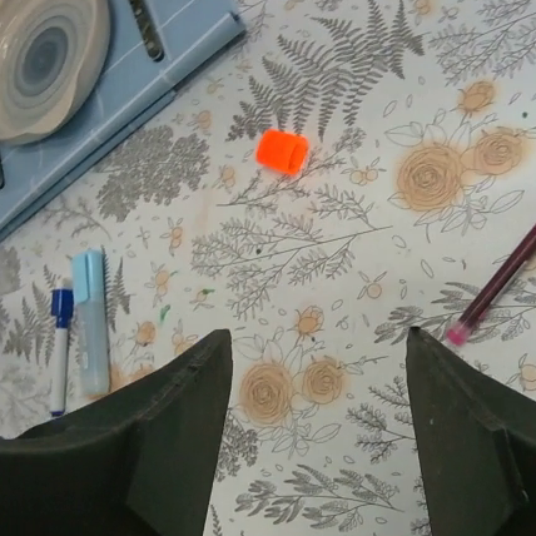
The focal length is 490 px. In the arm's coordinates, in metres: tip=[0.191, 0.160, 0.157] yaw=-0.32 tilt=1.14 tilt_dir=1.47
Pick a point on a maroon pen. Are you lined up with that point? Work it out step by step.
Maroon pen: at (520, 257)
Spot straight below the gripper: (436, 364)
Error right in the picture ≈ 0.050 m
Error up in the picture ≈ 0.056 m
Picture right, in the arm's axes = (cos(yaw), sin(yaw)) = (cos(-0.32), sin(-0.32)) = (0.949, -0.315)
Picture up, in the arm's axes = (-sin(yaw), cos(yaw)) = (0.315, 0.949)
Move = error right · picture right + error up · picture up = 0.050 · (0.949, -0.315) + 0.056 · (0.315, 0.949) = (0.065, 0.037) m
Target = tip + move = (0.191, 0.160) + (0.065, 0.037) = (0.256, 0.197) m
Distance to move = √(0.065² + 0.037²) = 0.075 m
Lined up (within 0.02 m)? 0.075 ≥ 0.02, so no
